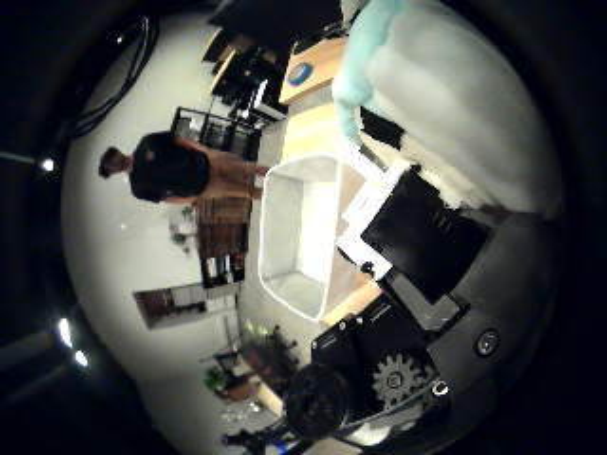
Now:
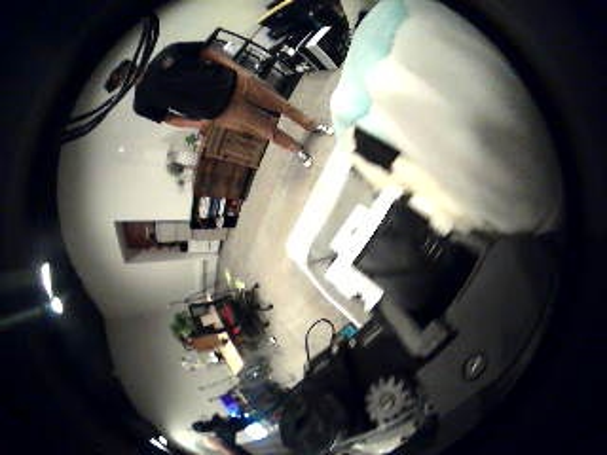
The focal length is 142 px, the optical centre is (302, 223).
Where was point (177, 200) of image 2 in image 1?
[186, 265]
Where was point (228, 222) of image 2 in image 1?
[237, 276]
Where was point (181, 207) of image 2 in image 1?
[191, 271]
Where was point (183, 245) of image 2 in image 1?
[200, 305]
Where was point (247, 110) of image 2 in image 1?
[224, 182]
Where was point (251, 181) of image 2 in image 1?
[247, 234]
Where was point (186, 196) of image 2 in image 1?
[194, 260]
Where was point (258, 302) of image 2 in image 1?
[282, 342]
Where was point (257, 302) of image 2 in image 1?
[281, 342]
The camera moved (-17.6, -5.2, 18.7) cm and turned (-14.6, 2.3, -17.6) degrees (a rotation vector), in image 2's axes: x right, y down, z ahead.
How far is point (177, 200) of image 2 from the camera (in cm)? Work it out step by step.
In image 1: (186, 265)
Lens distortion: too large to triangulate
Depth by eye ≈ 167.1 cm
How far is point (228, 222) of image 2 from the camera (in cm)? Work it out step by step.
In image 1: (237, 276)
Lens distortion: small
Corrected for the turn = (237, 276) rotated by (14.6, -2.3, 17.6) degrees = (226, 217)
Disparity in y = 217 - 222 = -5 px, too small to triangulate
Depth by eye ≈ 239.0 cm
